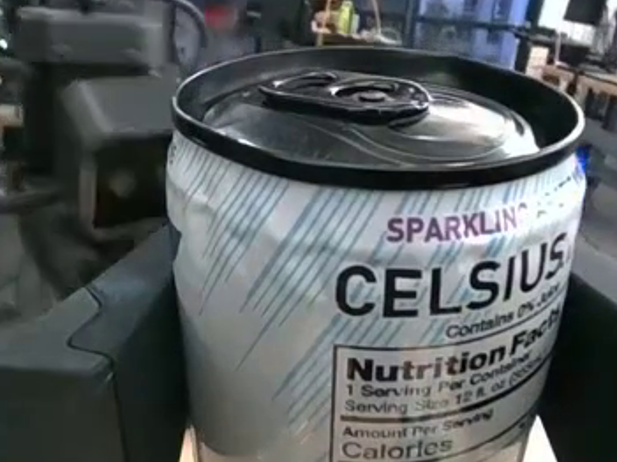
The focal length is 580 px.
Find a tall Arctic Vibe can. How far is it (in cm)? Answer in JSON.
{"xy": [378, 177], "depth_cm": 5.8}
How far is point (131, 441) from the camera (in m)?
0.066
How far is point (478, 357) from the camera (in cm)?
6.5
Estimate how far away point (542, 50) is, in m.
4.109
